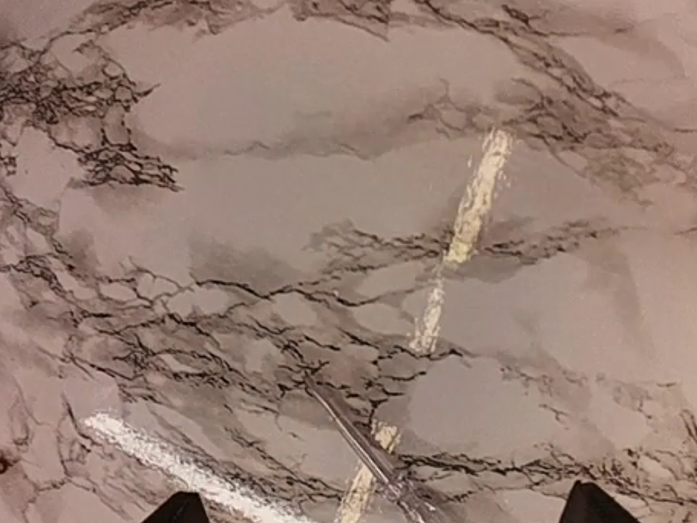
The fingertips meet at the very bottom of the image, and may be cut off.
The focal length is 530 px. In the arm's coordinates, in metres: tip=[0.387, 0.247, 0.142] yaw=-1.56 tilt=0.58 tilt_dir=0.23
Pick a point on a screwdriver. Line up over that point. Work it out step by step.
Screwdriver: at (423, 513)
Going straight down, the gripper lands at: (426, 404)
Gap right in the image ≈ -0.001 m
Gap up in the image ≈ -0.050 m
Image right, in the arm's axes = (cos(yaw), sin(yaw)) = (cos(-1.56), sin(-1.56)) = (0.011, -1.000)
Image up, in the arm's axes = (-sin(yaw), cos(yaw)) = (1.000, 0.011)
Move = gap right × image right + gap up × image up = -0.001 × (0.011, -1.000) + (-0.050) × (1.000, 0.011) = (-0.050, 0.000) m
Goal = tip + move = (0.387, 0.247) + (-0.050, 0.000) = (0.337, 0.247) m
Length of the move = √((-0.050)² + 0.000²) = 0.050 m
Lined up before moving (within 0.02 m)? 0.050 ≥ 0.02, so no
